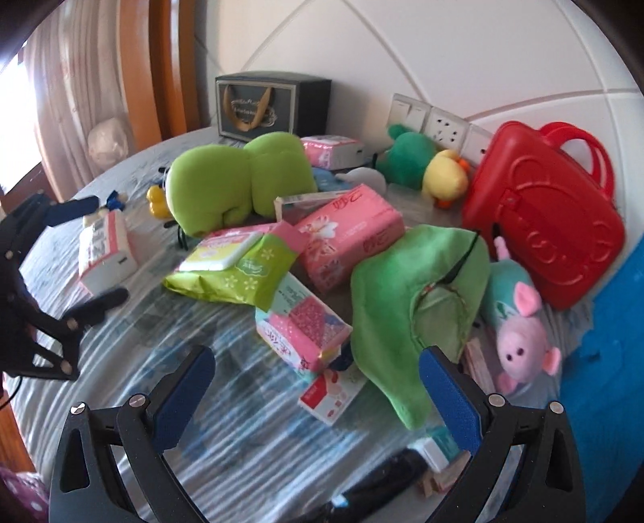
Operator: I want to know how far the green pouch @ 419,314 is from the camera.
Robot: approximately 8.9 in
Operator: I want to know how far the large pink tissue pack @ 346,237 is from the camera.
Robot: approximately 9.5 in
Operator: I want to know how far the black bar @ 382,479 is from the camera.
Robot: approximately 6.0 in
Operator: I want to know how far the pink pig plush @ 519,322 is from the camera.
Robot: approximately 7.8 in
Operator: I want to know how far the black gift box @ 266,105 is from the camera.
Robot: approximately 16.3 in
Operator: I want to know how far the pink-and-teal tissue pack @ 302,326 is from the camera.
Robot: approximately 7.4 in
